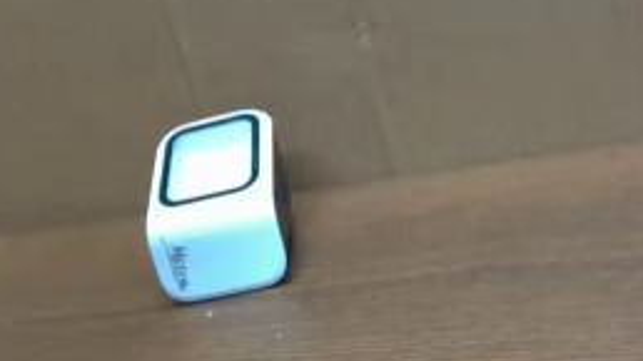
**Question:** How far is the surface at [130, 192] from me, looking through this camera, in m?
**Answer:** 0.729 m

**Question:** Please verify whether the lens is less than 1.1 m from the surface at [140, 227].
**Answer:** Yes

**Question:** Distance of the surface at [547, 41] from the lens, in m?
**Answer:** 0.583 m

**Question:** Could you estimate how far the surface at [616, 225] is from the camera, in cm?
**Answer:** 49.8 cm

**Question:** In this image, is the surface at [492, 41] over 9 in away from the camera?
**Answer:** Yes

